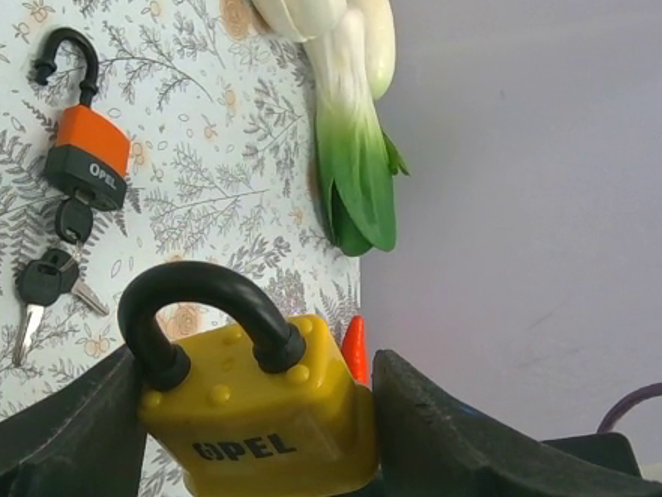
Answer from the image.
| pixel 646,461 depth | 63.2 cm |
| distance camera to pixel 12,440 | 8.0 cm |
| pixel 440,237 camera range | 69.7 cm |
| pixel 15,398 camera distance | 27.5 cm |
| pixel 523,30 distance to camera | 64.8 cm |
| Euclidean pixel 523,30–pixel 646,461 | 46.6 cm |
